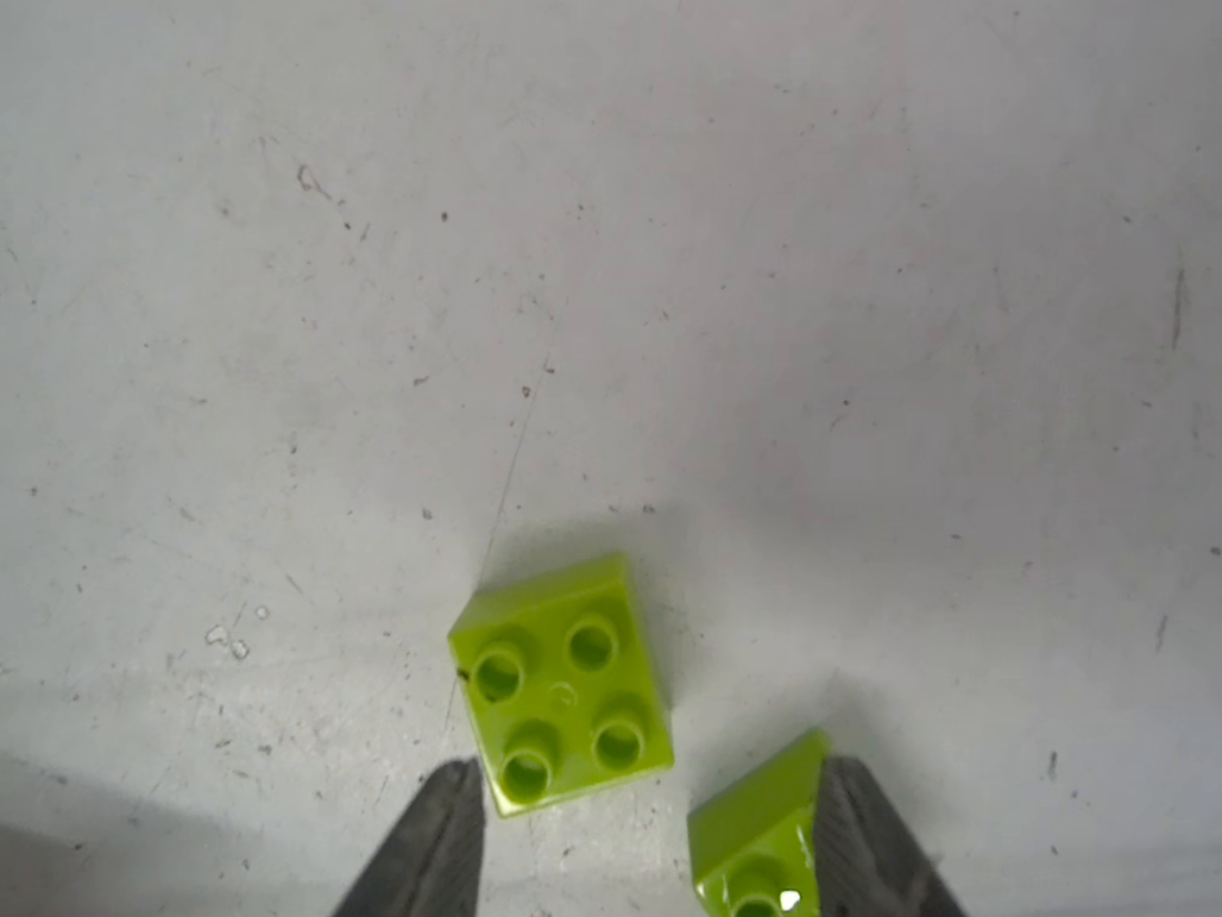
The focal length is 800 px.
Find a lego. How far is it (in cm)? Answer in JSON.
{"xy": [555, 667], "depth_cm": 13.5}
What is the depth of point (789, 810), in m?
0.14
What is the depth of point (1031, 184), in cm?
15.3
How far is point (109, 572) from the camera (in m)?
0.15
